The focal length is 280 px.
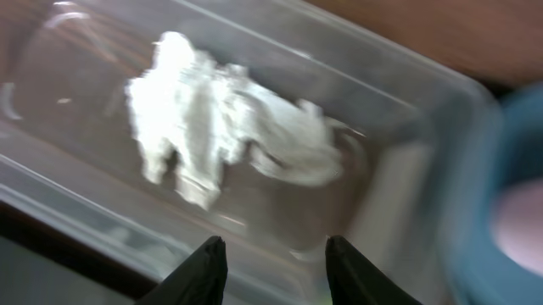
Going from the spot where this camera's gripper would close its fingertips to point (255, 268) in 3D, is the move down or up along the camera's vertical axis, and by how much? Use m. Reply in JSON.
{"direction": "down", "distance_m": 0.050}

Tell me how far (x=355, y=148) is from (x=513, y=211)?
0.110 meters

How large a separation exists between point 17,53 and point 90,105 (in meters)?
0.074

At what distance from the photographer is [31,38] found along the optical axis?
0.726 feet

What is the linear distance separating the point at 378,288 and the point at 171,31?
0.209m

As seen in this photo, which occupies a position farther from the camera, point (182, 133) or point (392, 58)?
point (182, 133)

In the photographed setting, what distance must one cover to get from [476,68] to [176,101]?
24.7 centimetres

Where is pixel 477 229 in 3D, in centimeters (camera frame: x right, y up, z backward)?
(15.1, -5.6, -20.2)

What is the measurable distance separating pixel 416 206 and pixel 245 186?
0.116 metres

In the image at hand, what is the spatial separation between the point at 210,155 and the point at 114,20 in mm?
139

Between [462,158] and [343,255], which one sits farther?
[462,158]

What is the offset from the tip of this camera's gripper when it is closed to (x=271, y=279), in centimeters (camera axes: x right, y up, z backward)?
(0.0, -5.7, -10.2)

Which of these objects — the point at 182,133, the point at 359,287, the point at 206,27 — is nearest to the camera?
the point at 359,287

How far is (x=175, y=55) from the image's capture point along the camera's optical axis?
0.199 metres

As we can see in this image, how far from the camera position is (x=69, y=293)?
19.1cm

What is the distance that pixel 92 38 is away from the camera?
22.4 centimetres

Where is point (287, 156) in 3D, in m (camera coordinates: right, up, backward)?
(0.010, -0.002, -0.212)

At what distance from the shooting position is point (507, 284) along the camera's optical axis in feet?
0.643

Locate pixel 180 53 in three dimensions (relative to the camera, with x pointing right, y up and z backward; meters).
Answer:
(-0.067, 0.072, -0.198)

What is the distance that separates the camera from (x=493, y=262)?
0.651 feet

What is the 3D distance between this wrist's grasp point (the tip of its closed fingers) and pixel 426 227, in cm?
7.3

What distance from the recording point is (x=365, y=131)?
0.692 ft

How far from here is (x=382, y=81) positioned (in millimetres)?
146

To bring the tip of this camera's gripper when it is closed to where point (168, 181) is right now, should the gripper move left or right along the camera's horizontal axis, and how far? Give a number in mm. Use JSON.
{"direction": "left", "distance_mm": 78}

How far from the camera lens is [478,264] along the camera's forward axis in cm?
19.8

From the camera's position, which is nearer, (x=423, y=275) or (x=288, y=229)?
(x=423, y=275)

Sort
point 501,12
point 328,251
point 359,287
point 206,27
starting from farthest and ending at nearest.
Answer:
1. point 501,12
2. point 206,27
3. point 328,251
4. point 359,287
